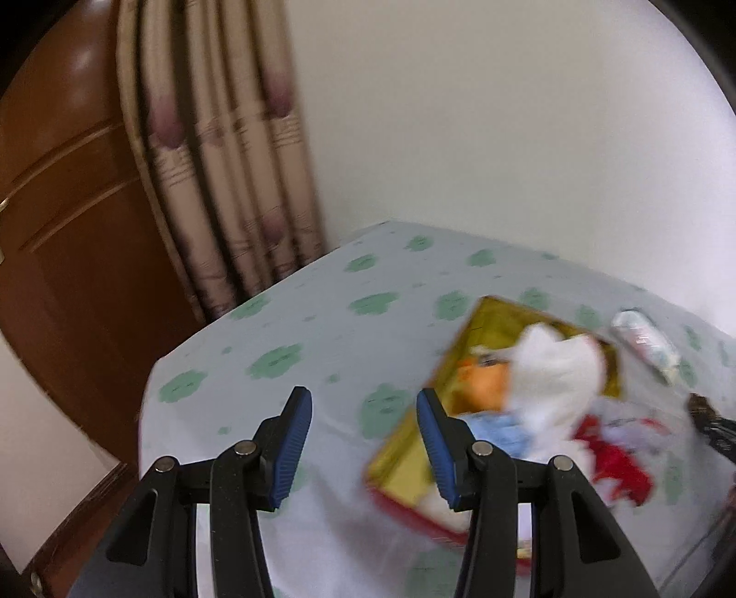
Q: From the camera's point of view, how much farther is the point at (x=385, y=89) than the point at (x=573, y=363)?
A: 29.9 cm.
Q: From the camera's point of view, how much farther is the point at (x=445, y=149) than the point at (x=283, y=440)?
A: 39.0 cm.
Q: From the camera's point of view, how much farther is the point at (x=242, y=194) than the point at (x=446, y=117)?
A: 18.1 cm.
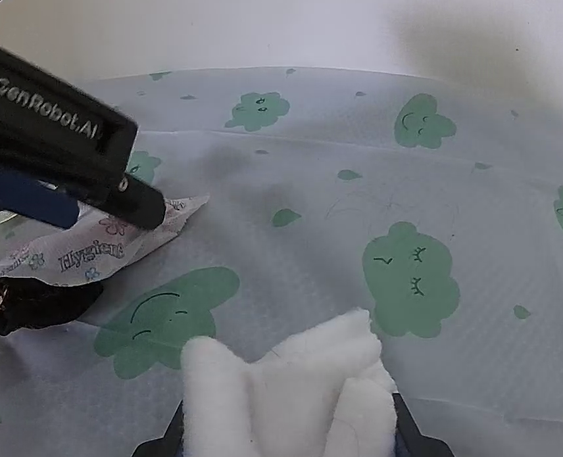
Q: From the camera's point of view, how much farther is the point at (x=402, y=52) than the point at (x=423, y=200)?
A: 10.7 cm.
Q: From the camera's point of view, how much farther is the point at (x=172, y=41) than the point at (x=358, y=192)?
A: 16.1 cm.
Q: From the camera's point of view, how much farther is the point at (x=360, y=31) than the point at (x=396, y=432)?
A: 22.4 cm.
